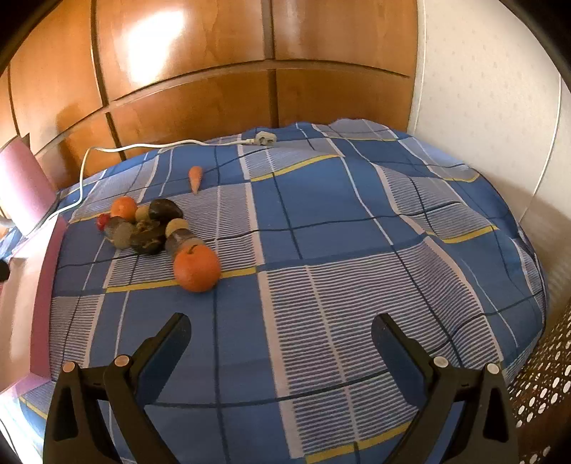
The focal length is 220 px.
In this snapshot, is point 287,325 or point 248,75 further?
point 248,75

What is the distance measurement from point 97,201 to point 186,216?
0.234 metres

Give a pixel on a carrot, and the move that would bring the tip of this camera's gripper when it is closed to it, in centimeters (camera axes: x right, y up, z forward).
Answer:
(195, 177), offset (-12.3, 13.9, 16.0)

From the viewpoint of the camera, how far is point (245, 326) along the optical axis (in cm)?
15.3

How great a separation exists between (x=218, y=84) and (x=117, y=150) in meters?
0.263

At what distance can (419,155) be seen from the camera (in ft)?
1.162

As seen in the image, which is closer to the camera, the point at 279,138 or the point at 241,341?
the point at 241,341

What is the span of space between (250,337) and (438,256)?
0.601 feet

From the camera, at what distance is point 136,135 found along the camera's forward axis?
1.268ft

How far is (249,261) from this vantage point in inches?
7.70

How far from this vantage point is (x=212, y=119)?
0.413m

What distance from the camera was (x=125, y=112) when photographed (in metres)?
0.336

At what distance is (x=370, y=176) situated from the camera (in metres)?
0.253

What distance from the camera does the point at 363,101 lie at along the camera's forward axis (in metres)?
0.429

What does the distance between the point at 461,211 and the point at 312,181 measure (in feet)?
0.663

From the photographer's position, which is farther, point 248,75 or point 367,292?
point 248,75

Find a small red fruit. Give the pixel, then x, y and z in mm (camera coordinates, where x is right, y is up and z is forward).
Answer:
(102, 220), at (-250, 40, 233)

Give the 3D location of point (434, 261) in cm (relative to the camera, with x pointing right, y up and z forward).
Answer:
(14.7, -1.1, 17.2)

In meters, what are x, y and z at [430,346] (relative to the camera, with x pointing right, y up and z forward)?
(0.113, -0.073, 0.125)
